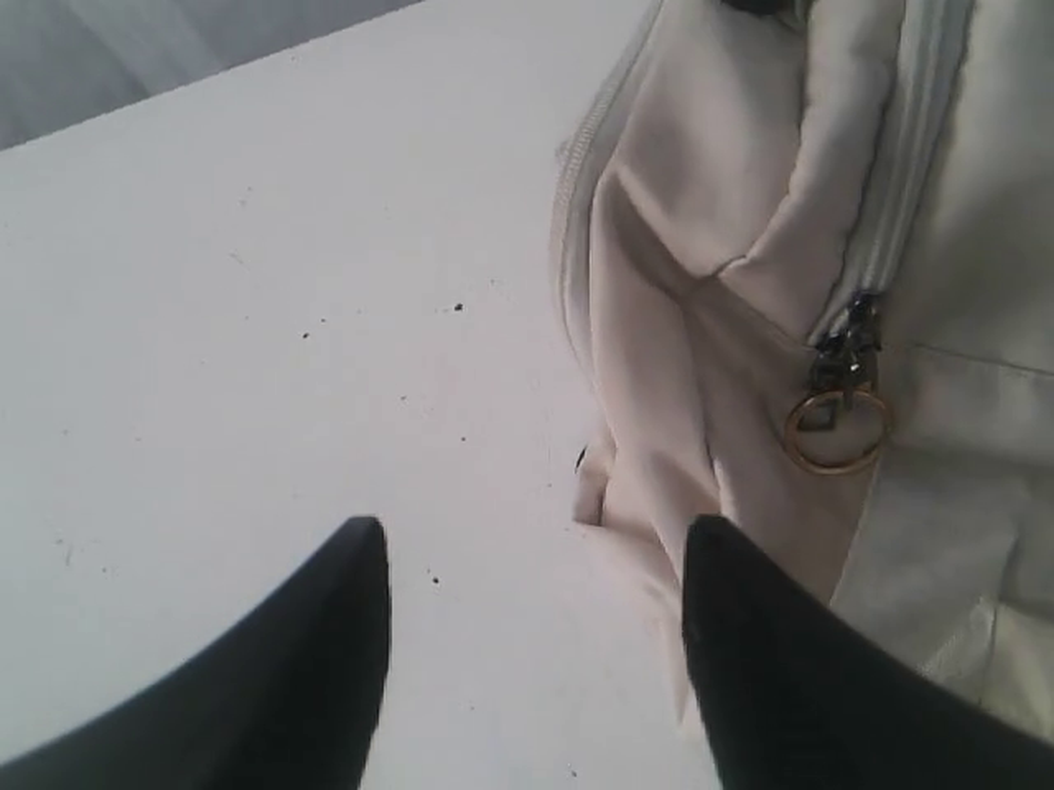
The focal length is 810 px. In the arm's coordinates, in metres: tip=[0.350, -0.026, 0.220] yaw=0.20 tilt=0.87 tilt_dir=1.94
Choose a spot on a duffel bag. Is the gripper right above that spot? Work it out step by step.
Duffel bag: pixel (924, 328)
Spot straight below the gripper: (645, 711)
Offset right in the image ≈ 0.092 m
Offset up in the image ≈ 0.086 m
Image right, in the arm's axes = (cos(yaw), sin(yaw)) = (cos(0.20), sin(0.20)) = (0.980, 0.199)
Image up, in the arm's axes = (-sin(yaw), cos(yaw)) = (-0.199, 0.980)
Move = offset right · image right + offset up · image up = 0.092 · (0.980, 0.199) + 0.086 · (-0.199, 0.980) = (0.073, 0.103) m
New position = tip + move = (0.350, -0.026) + (0.073, 0.103) = (0.423, 0.077) m
Distance to move = √(0.073² + 0.103²) = 0.126 m
Lined up (within 0.02 m)? 0.126 ≥ 0.02, so no
